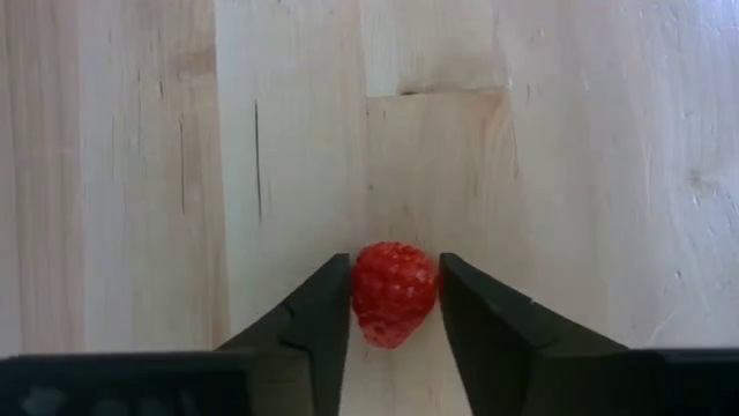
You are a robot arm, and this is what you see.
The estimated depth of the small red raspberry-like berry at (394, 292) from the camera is four inches.
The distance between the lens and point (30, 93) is four inches.
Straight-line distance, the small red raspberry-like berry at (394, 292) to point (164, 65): four inches.
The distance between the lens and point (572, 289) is four inches.
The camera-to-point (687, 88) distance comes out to four inches.
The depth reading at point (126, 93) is four inches.
